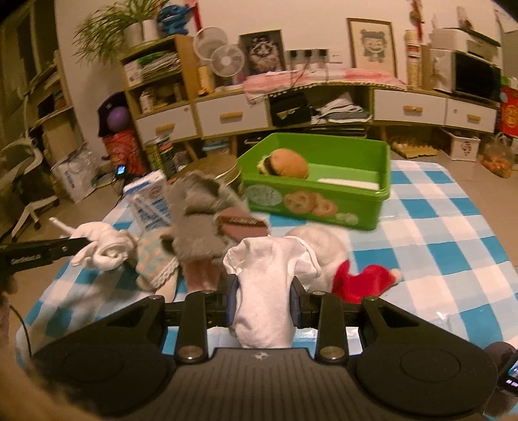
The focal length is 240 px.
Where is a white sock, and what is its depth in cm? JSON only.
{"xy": [265, 291], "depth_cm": 12.2}
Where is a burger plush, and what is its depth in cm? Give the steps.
Pixel: (285, 164)
Edge pixels: (261, 160), (308, 165)
Size in the image = sqrt((308 - 261)^2 + (165 - 160)^2) = 47 px
True size: about 7.6 cm
Distance from the camera = focal length * true size / size in the image = 240 * 7.6 / 47 = 38.8 cm
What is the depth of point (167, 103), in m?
1.21
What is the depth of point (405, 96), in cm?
94.3
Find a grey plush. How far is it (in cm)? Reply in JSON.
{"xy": [201, 223], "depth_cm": 22.8}
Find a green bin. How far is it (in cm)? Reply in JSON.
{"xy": [324, 194], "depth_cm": 30.7}
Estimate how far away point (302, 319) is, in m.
0.09
